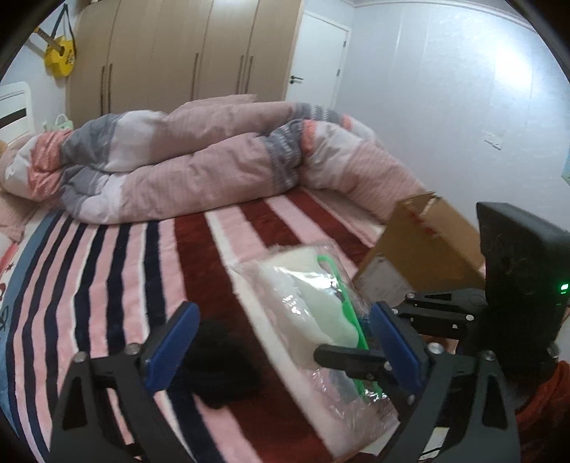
The z-distance from the camera to the bag at pixel (314, 303) is 136 millimeters.
The z-distance from the camera to the cardboard box at pixel (423, 245) is 207 millimeters.
The z-distance from the camera to the spot at (338, 62) is 2196 millimeters.
The z-distance from the camera to the spot at (212, 379) is 174 millimeters.
The z-distance from the camera to the spot at (269, 341) is 263 millimeters.
The z-distance from the camera to the spot at (170, 338) is 77 millimeters.
The spot at (390, 285) lies at roughly 263 millimeters from the camera.
